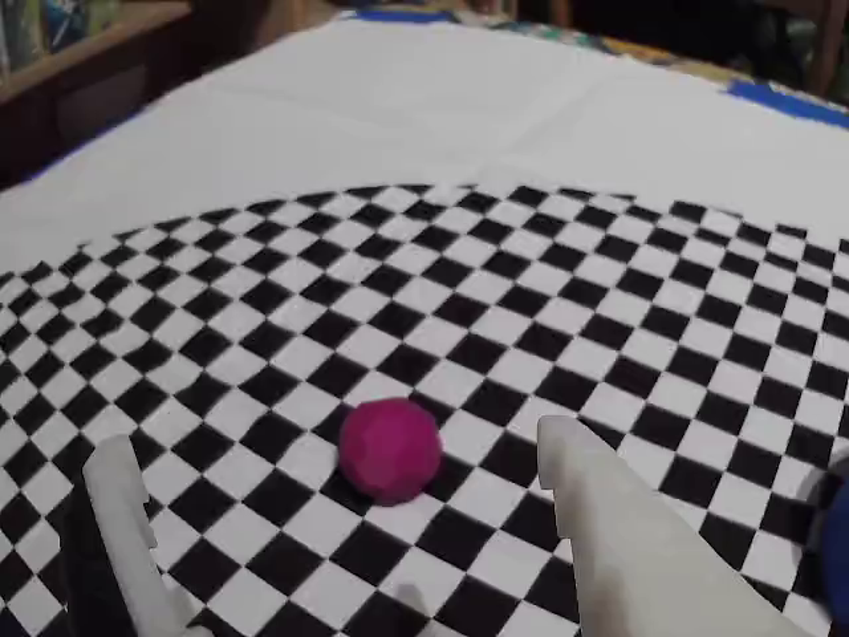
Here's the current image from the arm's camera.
Question: width of the ball?
Answer: For the ball, the width is 34mm.

Question: what depth is the ball at
Answer: The camera sees the ball at a depth of 220mm.

